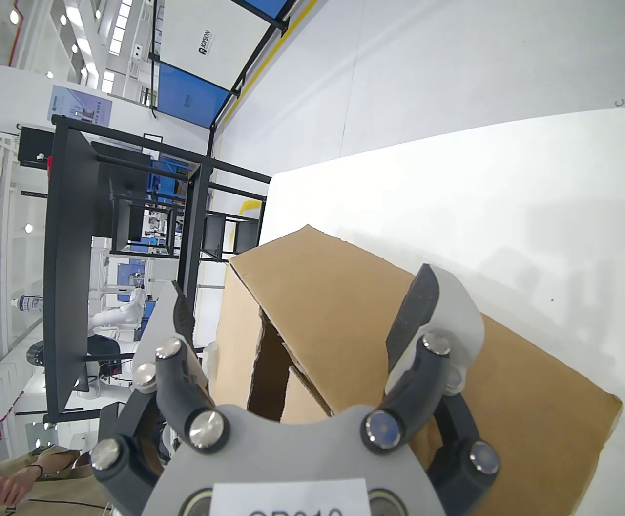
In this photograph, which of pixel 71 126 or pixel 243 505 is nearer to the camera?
pixel 243 505

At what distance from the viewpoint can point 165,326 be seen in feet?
0.293

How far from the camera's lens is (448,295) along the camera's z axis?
8.3 cm

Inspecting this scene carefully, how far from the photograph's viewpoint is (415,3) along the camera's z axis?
3.345 feet

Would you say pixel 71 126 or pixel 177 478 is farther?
pixel 71 126

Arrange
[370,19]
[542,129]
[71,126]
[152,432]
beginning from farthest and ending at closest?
1. [370,19]
2. [71,126]
3. [542,129]
4. [152,432]

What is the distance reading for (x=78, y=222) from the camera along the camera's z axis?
2.017 feet

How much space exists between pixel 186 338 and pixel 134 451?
36 mm

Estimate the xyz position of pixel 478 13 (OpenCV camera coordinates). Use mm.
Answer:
(663, -913, 778)

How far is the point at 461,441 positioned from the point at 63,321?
0.820 m

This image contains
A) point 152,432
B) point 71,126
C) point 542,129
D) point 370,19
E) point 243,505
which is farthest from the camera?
point 370,19

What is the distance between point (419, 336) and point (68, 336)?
0.858 metres

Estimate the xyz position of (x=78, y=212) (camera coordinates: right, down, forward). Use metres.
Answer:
(-0.612, -0.111, 0.610)

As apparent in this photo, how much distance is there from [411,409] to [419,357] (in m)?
0.015

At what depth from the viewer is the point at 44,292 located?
0.495m

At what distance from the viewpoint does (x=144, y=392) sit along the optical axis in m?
0.075

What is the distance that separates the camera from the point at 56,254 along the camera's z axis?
508 millimetres

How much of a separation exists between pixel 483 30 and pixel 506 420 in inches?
49.61

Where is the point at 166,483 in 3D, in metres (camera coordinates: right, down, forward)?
(-0.030, 0.050, 0.048)

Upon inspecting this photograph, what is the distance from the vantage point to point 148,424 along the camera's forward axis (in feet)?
0.235

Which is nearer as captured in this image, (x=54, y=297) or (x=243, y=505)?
(x=243, y=505)

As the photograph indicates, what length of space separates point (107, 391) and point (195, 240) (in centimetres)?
119.4

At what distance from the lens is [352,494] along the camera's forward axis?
4.5 cm
